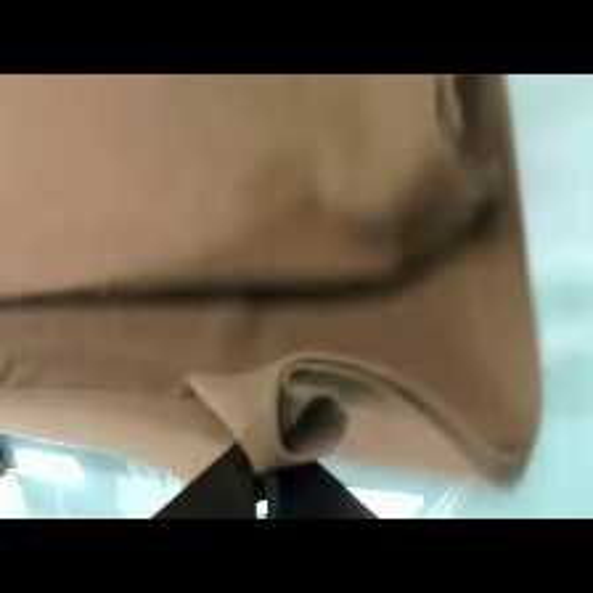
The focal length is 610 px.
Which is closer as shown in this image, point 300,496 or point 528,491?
point 300,496

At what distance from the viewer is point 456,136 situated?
0.18 meters

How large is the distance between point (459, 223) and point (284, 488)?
0.340 feet

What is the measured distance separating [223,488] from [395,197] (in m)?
0.12

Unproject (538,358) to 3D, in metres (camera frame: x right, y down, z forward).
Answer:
(0.090, 0.009, 0.195)

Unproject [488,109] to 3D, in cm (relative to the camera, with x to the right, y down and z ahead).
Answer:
(6.6, -6.3, 17.4)

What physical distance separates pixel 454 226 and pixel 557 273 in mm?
35

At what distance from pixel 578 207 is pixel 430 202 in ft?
0.14

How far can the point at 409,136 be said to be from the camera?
192 millimetres

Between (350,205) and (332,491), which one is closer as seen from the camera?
(332,491)

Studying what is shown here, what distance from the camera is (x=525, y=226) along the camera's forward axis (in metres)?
0.18

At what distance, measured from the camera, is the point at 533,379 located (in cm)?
19.9

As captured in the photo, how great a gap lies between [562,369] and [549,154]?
0.07m

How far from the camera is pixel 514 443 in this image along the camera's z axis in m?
0.21

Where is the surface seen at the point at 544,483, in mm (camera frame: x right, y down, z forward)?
(99, 53, 210)

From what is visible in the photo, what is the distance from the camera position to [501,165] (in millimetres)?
179

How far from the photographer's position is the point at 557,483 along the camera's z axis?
206 millimetres

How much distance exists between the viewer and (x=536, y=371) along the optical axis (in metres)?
0.20

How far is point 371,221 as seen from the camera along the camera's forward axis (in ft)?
0.70

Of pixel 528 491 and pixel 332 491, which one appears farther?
pixel 528 491
